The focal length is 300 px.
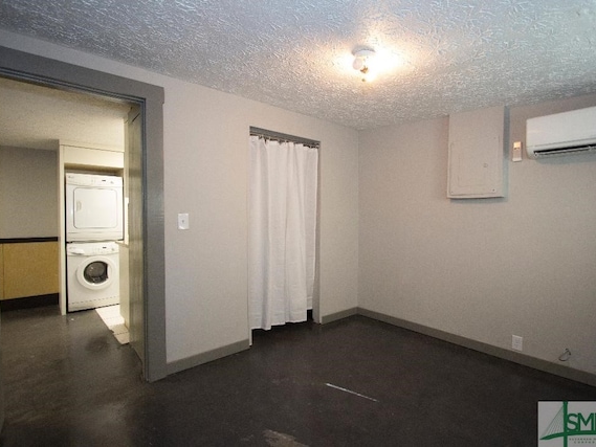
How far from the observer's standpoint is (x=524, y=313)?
259cm

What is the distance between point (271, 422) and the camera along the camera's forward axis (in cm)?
190

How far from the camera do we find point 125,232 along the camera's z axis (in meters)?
4.63

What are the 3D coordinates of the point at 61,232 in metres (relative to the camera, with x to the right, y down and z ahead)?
(-3.12, 0.12, 4.10)

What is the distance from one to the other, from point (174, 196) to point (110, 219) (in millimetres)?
2727

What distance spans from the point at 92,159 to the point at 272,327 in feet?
11.3

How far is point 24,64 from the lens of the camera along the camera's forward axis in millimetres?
1843

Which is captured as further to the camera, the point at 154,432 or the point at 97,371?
the point at 97,371

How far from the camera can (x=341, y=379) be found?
236cm

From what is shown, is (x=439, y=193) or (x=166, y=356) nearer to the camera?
(x=166, y=356)

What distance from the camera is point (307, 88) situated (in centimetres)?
250

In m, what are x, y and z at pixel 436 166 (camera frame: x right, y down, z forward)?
(1.49, -0.61, 3.16)

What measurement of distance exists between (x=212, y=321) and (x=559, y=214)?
3096 mm

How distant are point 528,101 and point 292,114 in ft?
7.08

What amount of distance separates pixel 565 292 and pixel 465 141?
1562 millimetres

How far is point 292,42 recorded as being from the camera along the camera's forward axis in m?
1.79

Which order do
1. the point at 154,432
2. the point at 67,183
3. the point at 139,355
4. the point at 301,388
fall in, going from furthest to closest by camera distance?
1. the point at 67,183
2. the point at 139,355
3. the point at 301,388
4. the point at 154,432

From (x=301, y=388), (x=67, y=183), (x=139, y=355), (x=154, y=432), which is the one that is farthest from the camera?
(x=67, y=183)

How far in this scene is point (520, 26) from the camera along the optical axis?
1532 mm

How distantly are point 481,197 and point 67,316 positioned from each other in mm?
5085

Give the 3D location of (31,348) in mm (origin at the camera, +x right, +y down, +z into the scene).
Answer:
(-2556, 1202, 3008)

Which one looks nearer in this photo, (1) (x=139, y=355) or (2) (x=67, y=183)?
(1) (x=139, y=355)

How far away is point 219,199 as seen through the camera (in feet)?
8.84
